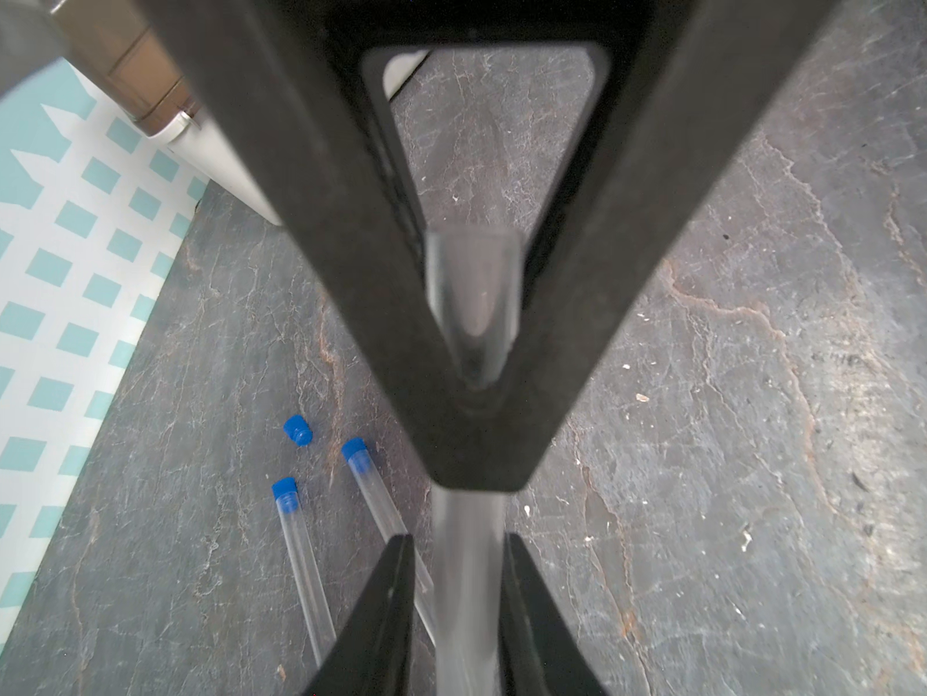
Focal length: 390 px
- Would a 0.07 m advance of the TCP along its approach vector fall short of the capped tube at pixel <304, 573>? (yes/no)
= yes
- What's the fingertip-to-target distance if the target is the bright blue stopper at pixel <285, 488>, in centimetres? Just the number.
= 23
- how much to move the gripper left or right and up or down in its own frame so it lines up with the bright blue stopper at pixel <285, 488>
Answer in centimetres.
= left by 12, down by 13
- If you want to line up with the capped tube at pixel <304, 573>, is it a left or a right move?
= left
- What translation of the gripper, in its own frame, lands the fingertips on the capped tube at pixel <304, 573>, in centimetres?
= left by 10, down by 17, forward by 11
